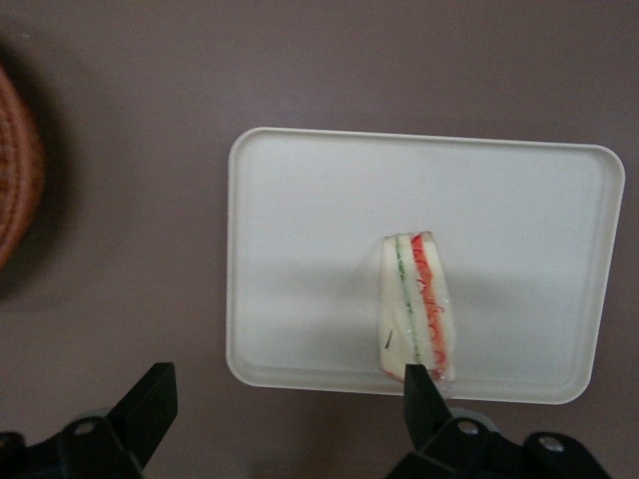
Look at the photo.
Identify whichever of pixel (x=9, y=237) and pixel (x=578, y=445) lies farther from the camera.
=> Farther: pixel (x=9, y=237)
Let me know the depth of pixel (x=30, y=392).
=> The depth is 429 mm.
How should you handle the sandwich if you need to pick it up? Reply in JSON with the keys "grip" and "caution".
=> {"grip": "close the fingers gently on its two opposite long sides", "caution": "use light force so the soft bread and filling are not squashed"}
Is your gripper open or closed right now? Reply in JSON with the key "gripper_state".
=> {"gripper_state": "open"}
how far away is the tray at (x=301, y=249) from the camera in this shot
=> The camera is 396 mm from the tray at (x=301, y=249).
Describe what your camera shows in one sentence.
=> A wedge-shaped sandwich with red and green filling lies on a white rectangular tray on a brownish surface, with part of a reddish-brown woven object at the left edge and two black gripper fingers at the bottom.
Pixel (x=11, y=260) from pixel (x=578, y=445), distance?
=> roughly 500 mm
